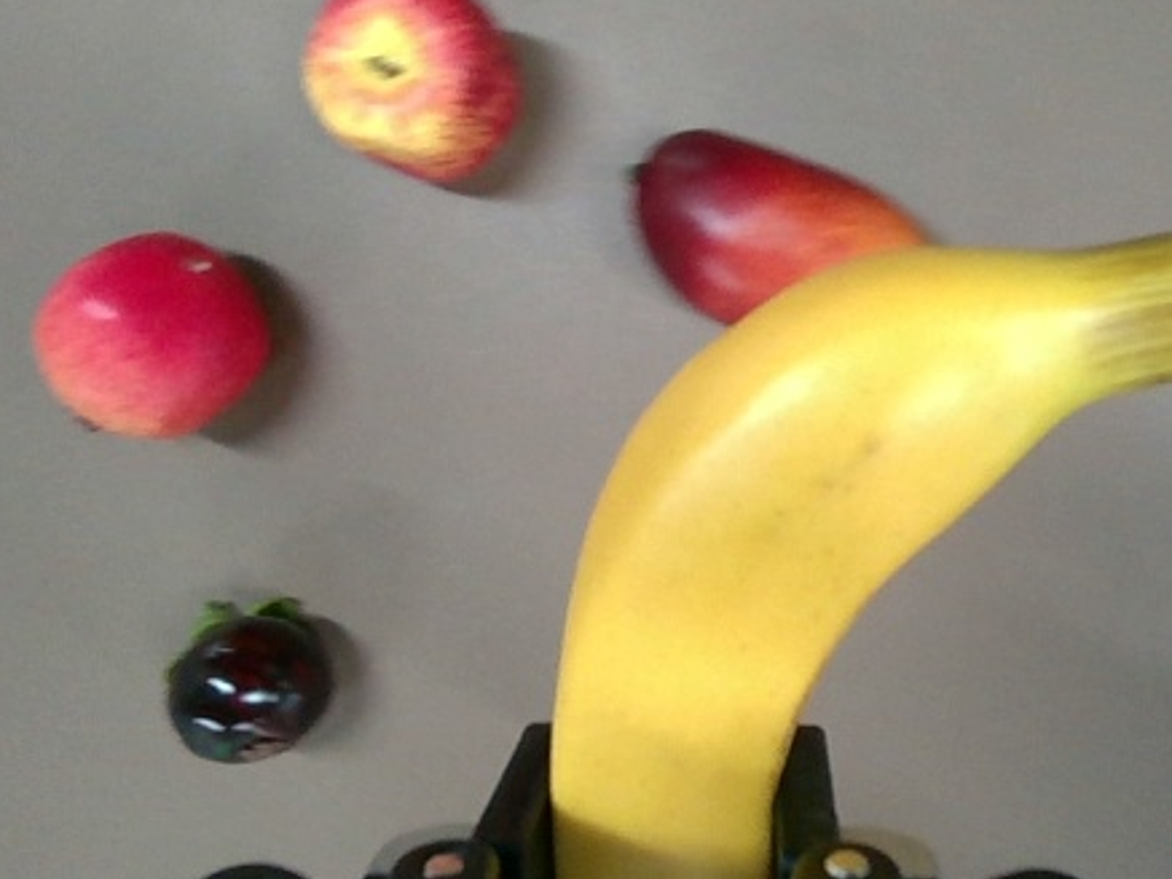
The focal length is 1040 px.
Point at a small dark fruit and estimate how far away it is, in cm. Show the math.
Location: (253, 687)
Edge pixels: (249, 609), (249, 759)
Size in the image = 759 − 609 = 150 px
Real size ≈ 5.9 cm
Distance from the camera = focal length × real size / size in the image = 1040 × 5.9 / 150 = 40.9 cm
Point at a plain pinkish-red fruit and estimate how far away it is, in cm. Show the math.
Location: (151, 333)
Edge pixels: (59, 403), (245, 270)
Size in the image = √((245 − 59)² + (403 − 270)²) = 229 px
Real size ≈ 8.3 cm
Distance from the camera = focal length × real size / size in the image = 1040 × 8.3 / 229 = 37.7 cm
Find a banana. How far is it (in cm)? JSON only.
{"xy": [805, 470], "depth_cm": 12.2}
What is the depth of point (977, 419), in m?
0.121
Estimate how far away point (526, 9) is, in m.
0.405
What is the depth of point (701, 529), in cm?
12.5
